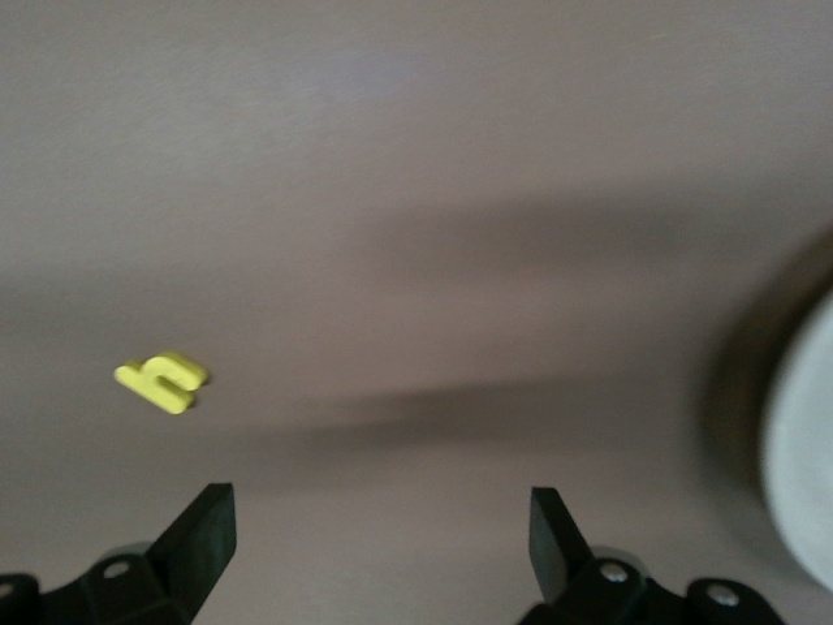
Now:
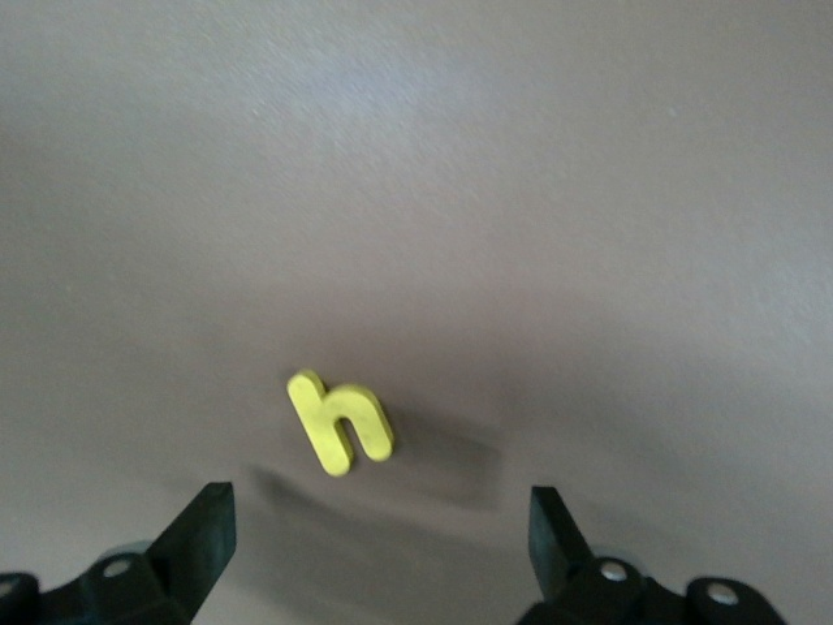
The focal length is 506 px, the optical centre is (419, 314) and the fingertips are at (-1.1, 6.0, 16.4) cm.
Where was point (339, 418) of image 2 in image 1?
[157, 377]
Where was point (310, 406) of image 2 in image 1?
[137, 381]
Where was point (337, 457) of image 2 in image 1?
[173, 402]
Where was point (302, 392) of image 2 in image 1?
[126, 374]
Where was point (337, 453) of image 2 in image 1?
[172, 400]
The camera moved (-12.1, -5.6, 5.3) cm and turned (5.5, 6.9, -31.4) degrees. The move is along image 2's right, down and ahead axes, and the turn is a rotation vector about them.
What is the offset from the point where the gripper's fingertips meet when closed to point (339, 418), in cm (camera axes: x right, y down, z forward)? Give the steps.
Same point in image 1: (157, 377)
Lens distortion: small
Corrected for the turn = (157, 377) rotated by (-5.5, -6.9, 31.4) degrees = (69, 256)
Shift in x = 69 − 339 = -270 px
Pixels from centre = 69 − 419 = -350 px
Depth = (focal length × move right − pixels from centre × move ahead) ÷ shift = (506 × (-12.1) − (-350) × 5.3) ÷ (-270) = (-6122.6 − (-1855)) ÷ (-270) = -4267.6 ÷ (-270) = 15.8 cm
Right of the camera = (x − centre x) × depth ÷ focal length = (339 − 419) × 15.8 ÷ 506 = -2.5 cm
Down from the camera = (y − centre y) × depth ÷ focal length = (418 − 314) × 15.8 ÷ 506 = 3.2 cm
Offset = (right, down, depth) − fingertips = (-2.5, 3.2, 15.8) − (-1.1, 6.0, 16.4) = (-1.4, -2.8, -0.6) cm
Between the fingers? no
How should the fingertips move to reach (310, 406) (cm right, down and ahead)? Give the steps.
Same point in image 1: (137, 381)
Lens distortion: small
Corrected for the turn = (137, 381) rotated by (-5.5, -6.9, 31.4) degrees = (46, 248)
Shift in x = 46 − 310 = -264 px
Pixels from centre = 46 − 419 = -373 px
Depth = (focal length × move right − pixels from centre × move ahead) ÷ shift = (506 × (-12.1) − (-373) × 5.3) ÷ (-264) = (-6122.6 − (-1976.9)) ÷ (-264) = -4145.7 ÷ (-264) = 15.7 cm
Right of the camera = (x − centre x) × depth ÷ focal length = (310 − 419) × 15.7 ÷ 506 = -3.4 cm
Down from the camera = (y − centre y) × depth ÷ focal length = (406 − 314) × 15.7 ÷ 506 = 2.9 cm
Offset = (right, down, depth) − fingertips = (-3.4, 2.9, 15.7) − (-1.1, 6.0, 16.4) = (-2.3, -3.1, -0.7) cm
Between the fingers? no
